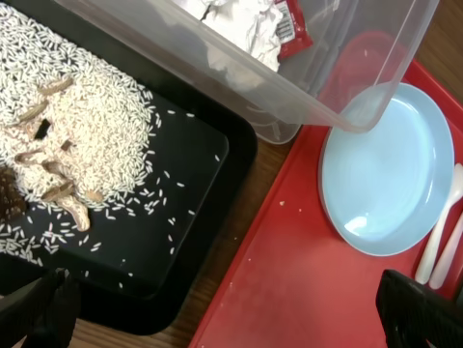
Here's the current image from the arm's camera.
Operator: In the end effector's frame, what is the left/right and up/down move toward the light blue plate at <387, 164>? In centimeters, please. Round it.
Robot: 18 centimeters right, 7 centimeters down
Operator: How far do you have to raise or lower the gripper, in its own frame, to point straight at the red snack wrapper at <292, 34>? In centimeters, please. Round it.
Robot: 6 centimeters up
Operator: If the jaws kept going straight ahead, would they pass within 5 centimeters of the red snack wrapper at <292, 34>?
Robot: no
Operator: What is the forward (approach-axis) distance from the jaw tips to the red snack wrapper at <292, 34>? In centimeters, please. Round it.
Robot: 24 centimeters
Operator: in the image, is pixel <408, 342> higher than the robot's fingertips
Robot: no
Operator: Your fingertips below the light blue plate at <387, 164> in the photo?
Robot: yes
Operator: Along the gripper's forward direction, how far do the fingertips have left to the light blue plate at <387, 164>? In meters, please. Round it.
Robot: 0.25 meters
